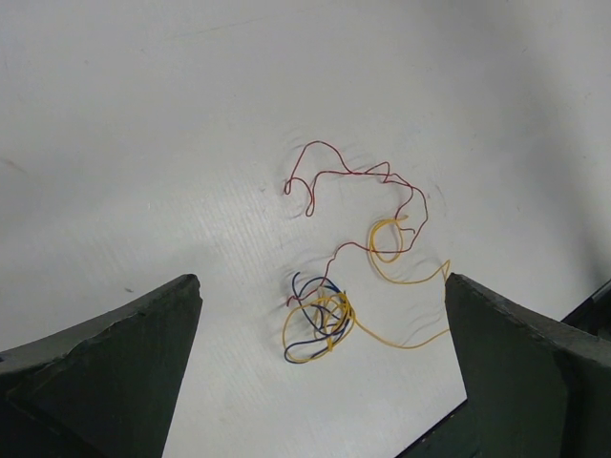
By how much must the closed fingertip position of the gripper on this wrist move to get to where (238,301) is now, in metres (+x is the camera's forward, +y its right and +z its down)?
(0.206, -0.064, 0.042)

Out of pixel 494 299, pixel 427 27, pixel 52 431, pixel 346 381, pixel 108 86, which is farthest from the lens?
pixel 427 27

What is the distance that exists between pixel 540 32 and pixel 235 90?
409 millimetres

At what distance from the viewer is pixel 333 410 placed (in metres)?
0.391

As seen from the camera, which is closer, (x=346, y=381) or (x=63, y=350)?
(x=63, y=350)

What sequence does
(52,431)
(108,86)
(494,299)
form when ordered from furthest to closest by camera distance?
(108,86) > (494,299) > (52,431)

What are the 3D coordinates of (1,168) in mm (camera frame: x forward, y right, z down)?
(290, -205, -41)

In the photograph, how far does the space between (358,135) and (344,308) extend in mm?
168

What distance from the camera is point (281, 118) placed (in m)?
0.370

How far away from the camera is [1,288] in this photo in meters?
0.290

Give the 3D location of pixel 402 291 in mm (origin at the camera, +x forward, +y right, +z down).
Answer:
(421, 100, 64)

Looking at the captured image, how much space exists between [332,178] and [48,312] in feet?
0.820

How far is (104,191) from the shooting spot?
314 mm

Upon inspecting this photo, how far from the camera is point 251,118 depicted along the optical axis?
1.177 feet

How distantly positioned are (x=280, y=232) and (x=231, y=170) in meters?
0.068

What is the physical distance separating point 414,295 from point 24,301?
0.337 m

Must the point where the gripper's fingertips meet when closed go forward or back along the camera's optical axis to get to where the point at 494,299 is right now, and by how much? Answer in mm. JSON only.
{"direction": "back", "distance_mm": 37}

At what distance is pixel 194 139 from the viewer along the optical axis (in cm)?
34.0

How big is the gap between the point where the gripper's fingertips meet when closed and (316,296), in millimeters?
239

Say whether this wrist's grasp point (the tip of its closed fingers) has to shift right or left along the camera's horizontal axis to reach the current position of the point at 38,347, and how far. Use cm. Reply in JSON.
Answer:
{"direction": "left", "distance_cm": 6.1}

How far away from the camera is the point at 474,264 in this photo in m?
0.461

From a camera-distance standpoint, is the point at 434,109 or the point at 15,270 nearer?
the point at 15,270

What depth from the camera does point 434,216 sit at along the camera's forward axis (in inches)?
17.24

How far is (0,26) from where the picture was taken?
11.41 inches

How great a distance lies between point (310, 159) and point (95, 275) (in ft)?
0.652

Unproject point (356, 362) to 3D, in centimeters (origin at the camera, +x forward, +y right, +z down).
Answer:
(40.1, 5.0, 13.0)

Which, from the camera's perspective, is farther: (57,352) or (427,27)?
(427,27)
